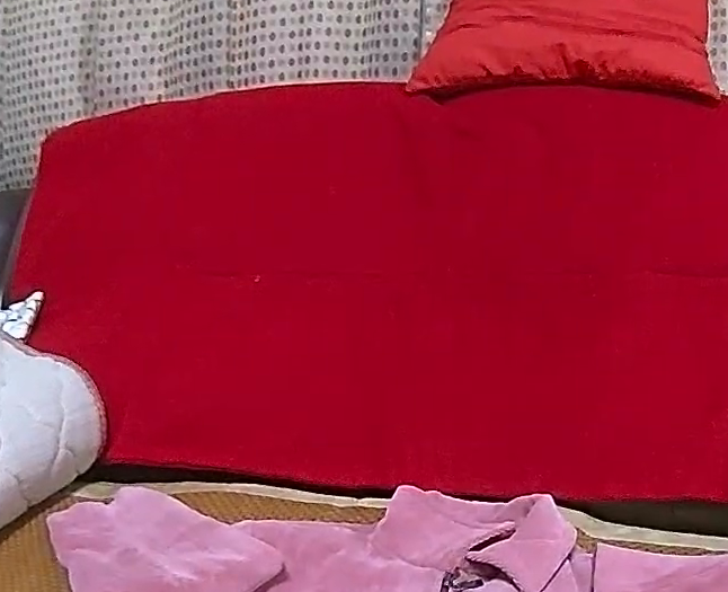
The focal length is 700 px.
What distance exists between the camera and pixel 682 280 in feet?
2.336

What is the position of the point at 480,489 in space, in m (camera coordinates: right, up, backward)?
(0.118, -0.197, -0.677)

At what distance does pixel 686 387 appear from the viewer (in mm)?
665

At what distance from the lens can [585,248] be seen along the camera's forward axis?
74.9 cm

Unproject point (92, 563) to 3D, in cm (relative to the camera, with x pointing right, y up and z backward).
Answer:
(-21.8, -18.5, -47.7)

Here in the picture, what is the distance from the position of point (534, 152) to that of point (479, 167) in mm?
67

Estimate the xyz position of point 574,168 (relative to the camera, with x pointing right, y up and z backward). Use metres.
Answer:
(0.236, 0.157, -0.782)

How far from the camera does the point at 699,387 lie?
2.171 ft

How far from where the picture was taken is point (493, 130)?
821 millimetres

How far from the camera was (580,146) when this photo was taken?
2.590ft

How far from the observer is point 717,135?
2.504 feet

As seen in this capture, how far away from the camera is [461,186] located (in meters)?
0.809

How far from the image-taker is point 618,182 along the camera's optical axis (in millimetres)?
765
